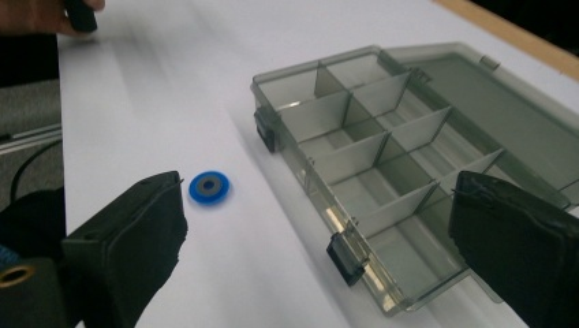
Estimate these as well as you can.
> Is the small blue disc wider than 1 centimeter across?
Yes
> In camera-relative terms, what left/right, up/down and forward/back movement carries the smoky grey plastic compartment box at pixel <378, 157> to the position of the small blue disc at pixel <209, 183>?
Left 12.8 centimeters, then down 1.9 centimeters, then back 1.0 centimeters
